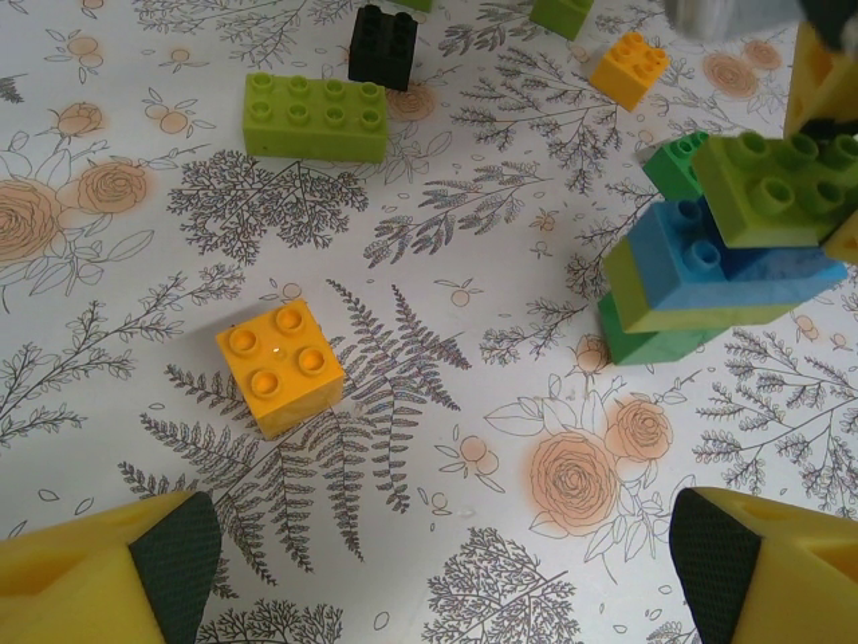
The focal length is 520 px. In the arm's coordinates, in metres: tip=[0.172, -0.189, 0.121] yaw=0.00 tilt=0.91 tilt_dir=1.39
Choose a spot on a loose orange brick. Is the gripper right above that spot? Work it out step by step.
Loose orange brick: at (279, 366)
Spot straight below the gripper: (379, 540)
Gap right in the picture ≈ -0.038 m
Gap up in the picture ≈ 0.051 m
Picture right, in the arm's axes = (cos(yaw), sin(yaw)) = (cos(0.00), sin(0.00)) = (1.000, 0.000)
Picture up, in the arm's axes = (-sin(yaw), cos(yaw)) = (0.000, 1.000)
Move = gap right × picture right + gap up × picture up = -0.038 × (1.000, 0.000) + 0.051 × (0.000, 1.000) = (-0.038, 0.051) m
Target = tip + move = (0.172, -0.189) + (-0.038, 0.051) = (0.134, -0.138) m
Length of the move = √((-0.038)² + 0.051²) = 0.064 m
Lined up (within 0.02 m)? 0.064 ≥ 0.02, so no
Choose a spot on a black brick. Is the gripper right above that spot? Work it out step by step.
Black brick: at (382, 46)
Spot straight below the gripper: (379, 540)
Gap right in the picture ≈ -0.009 m
Gap up in the picture ≈ 0.230 m
Picture right, in the arm's axes = (cos(yaw), sin(yaw)) = (cos(0.00), sin(0.00)) = (1.000, 0.000)
Picture up, in the arm's axes = (-sin(yaw), cos(yaw)) = (0.000, 1.000)
Move = gap right × picture right + gap up × picture up = -0.009 × (1.000, 0.000) + 0.230 × (0.000, 1.000) = (-0.009, 0.230) m
Target = tip + move = (0.172, -0.189) + (-0.009, 0.230) = (0.163, 0.041) m
Length of the move = √((-0.009)² + 0.230²) = 0.230 m
Lined up (within 0.02 m)? 0.230 ≥ 0.02, so no
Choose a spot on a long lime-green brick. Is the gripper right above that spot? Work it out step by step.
Long lime-green brick: at (317, 118)
Spot straight below the gripper: (379, 540)
Gap right in the picture ≈ -0.037 m
Gap up in the picture ≈ 0.175 m
Picture right, in the arm's axes = (cos(yaw), sin(yaw)) = (cos(0.00), sin(0.00)) = (1.000, 0.000)
Picture up, in the arm's axes = (-sin(yaw), cos(yaw)) = (0.000, 1.000)
Move = gap right × picture right + gap up × picture up = -0.037 × (1.000, 0.000) + 0.175 × (0.000, 1.000) = (-0.037, 0.175) m
Target = tip + move = (0.172, -0.189) + (-0.037, 0.175) = (0.135, -0.014) m
Length of the move = √((-0.037)² + 0.175²) = 0.179 m
Lined up (within 0.02 m)? 0.179 ≥ 0.02, so no
